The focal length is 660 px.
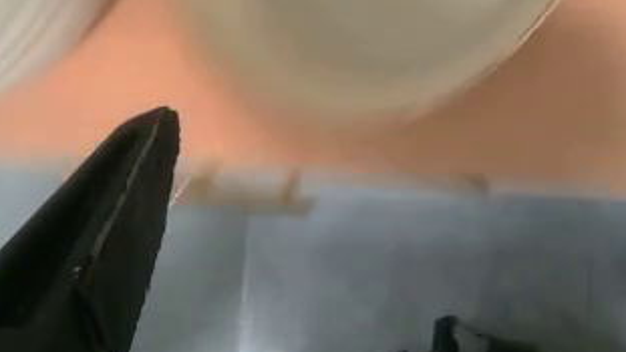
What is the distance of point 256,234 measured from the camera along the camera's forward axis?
1.071 m

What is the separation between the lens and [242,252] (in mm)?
1082

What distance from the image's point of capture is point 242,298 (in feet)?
3.565

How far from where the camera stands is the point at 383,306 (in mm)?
979

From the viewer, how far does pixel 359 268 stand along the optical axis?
3.266 ft

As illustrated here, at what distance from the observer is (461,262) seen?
92.7 cm

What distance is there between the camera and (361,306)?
3.265ft

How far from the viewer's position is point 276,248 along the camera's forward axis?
3.463 feet

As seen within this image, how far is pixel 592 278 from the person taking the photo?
2.782 feet
